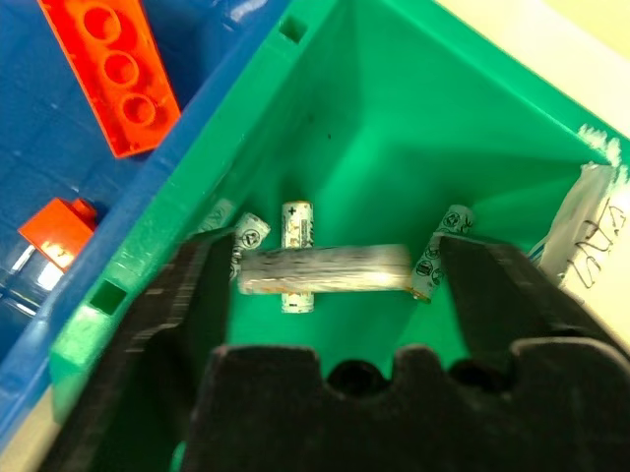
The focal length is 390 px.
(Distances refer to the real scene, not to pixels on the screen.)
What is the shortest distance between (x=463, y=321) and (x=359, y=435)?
61 millimetres

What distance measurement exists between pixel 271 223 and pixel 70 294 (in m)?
0.088

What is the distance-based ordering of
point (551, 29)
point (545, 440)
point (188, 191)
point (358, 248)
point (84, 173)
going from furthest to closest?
point (551, 29), point (84, 173), point (358, 248), point (188, 191), point (545, 440)

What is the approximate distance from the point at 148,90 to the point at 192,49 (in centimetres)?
3.0

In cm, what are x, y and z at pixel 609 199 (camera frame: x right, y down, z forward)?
(8.3, -1.0, 10.6)

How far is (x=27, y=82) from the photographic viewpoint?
162 mm

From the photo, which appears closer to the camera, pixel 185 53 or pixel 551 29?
pixel 185 53

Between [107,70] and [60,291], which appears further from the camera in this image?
[107,70]

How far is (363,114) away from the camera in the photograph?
0.560ft

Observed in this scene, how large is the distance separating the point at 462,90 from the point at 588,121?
0.119ft

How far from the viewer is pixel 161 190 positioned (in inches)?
3.68

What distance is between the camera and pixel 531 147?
0.121m

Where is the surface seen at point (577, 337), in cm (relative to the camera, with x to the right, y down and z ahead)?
(4.5, 1.7, 6.5)

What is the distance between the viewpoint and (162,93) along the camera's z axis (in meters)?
0.159

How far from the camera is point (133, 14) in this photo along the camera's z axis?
0.144m

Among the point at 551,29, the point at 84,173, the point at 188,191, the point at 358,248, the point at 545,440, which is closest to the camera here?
the point at 545,440

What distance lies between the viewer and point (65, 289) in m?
0.100

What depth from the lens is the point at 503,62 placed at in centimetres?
10.8

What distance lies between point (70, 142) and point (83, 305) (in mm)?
108

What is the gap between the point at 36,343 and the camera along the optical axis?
0.099m

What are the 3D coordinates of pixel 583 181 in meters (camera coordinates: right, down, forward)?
(0.082, -0.016, 0.115)

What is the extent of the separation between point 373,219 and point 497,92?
82 mm
